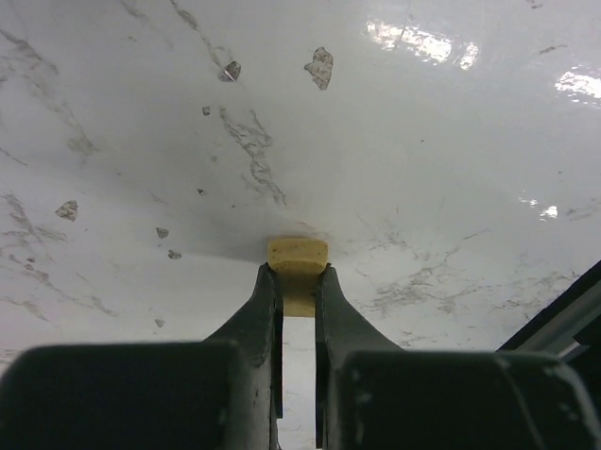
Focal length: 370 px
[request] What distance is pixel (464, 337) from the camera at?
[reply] 20.0 cm.
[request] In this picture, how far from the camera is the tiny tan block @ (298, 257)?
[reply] 13.7 cm.
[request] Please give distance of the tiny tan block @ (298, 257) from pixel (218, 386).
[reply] 10.5 cm.
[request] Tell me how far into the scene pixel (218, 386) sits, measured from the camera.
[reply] 3.2 cm.
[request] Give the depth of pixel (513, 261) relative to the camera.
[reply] 15.7 cm.
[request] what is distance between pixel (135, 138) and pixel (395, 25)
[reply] 8.3 cm.
